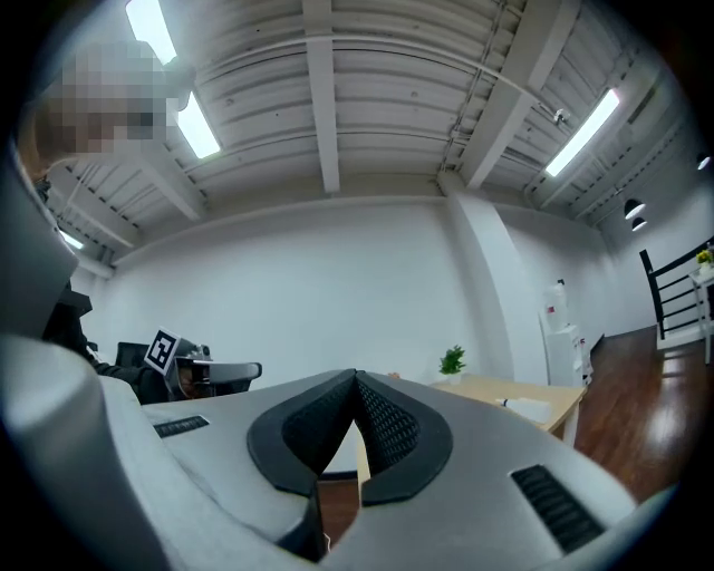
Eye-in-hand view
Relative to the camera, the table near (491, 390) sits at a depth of 0.82 metres.
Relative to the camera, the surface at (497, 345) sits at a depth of 1.39 metres.
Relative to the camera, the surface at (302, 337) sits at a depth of 1.45 metres.
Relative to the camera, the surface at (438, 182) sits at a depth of 2.10 metres.
